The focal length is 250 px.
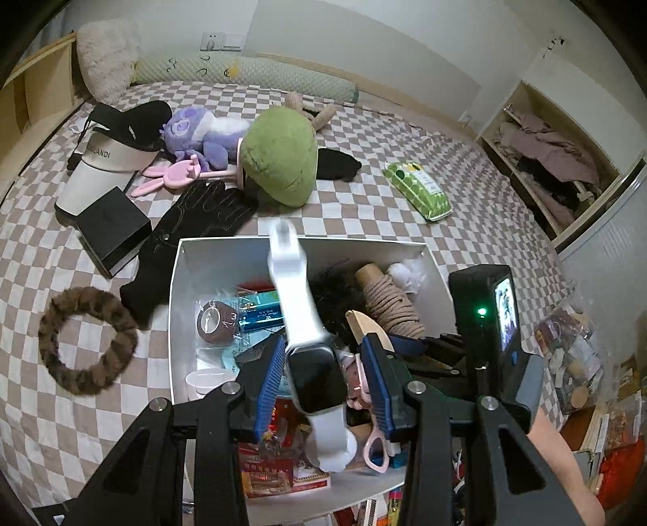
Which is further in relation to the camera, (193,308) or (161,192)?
(161,192)

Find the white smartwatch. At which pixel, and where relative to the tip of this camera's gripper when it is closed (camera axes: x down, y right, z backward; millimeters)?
(311, 372), offset (13, -4, 13)

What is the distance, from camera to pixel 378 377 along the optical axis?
3.39 inches

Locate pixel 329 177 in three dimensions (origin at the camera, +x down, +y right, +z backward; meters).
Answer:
(-0.214, 0.018, -0.505)

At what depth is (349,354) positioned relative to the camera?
0.855ft

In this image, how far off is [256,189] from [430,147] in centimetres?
78.9

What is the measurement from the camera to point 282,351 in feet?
0.37

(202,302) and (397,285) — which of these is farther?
(397,285)

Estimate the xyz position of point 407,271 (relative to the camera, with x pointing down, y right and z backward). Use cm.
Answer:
(-0.8, 11.8, -32.6)

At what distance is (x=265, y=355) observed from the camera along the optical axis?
100 millimetres

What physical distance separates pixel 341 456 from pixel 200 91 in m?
0.94

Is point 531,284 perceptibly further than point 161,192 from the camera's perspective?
Yes

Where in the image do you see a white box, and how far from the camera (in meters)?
(178,308), 0.199 meters

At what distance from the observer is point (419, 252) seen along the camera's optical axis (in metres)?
0.33

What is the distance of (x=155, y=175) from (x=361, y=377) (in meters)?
0.47

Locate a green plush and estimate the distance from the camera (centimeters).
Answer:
(281, 156), 32.3 centimeters

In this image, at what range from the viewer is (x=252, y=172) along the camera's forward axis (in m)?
0.33

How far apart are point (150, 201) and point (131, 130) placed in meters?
0.14

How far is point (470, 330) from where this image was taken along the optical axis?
0.13 meters

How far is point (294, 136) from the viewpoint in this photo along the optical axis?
33.0 cm
